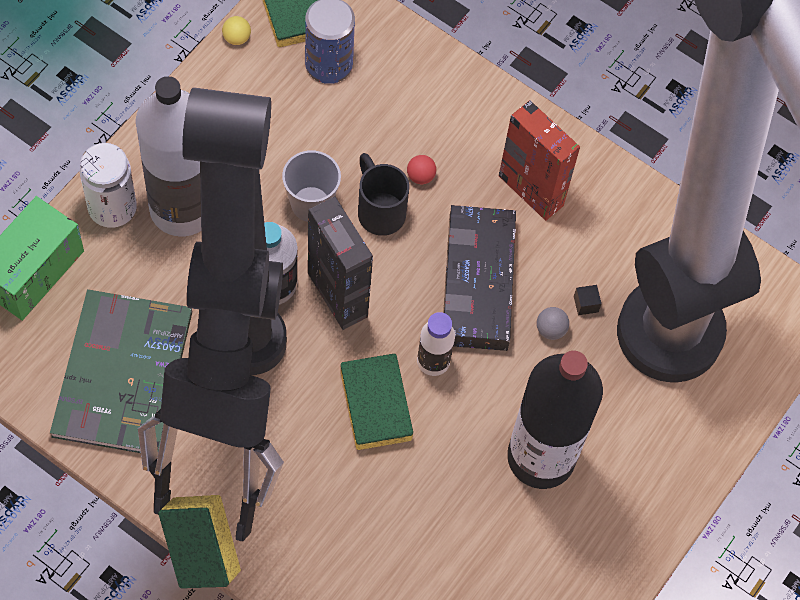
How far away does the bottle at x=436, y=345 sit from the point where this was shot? Approximately 8 feet
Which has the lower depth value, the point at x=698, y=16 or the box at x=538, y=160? The box at x=538, y=160
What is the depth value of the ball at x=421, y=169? Approximately 8 feet
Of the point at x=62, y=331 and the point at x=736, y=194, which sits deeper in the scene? The point at x=62, y=331
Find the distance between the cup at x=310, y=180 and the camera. Approximately 8 feet
